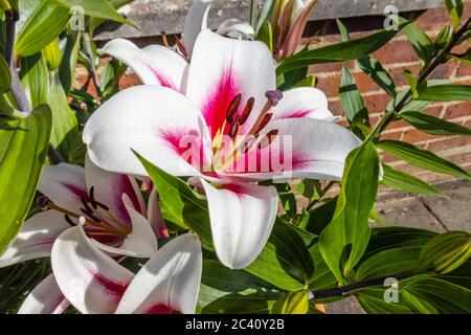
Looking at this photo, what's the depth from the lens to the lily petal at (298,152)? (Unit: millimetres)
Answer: Approximately 522 mm
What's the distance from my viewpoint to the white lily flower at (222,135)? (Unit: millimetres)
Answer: Approximately 557 mm
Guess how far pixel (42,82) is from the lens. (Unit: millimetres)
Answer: Approximately 621 mm
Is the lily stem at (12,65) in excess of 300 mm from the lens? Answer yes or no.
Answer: Yes
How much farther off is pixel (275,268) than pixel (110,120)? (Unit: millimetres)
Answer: Approximately 78 mm
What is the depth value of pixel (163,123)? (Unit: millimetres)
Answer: Approximately 503 mm
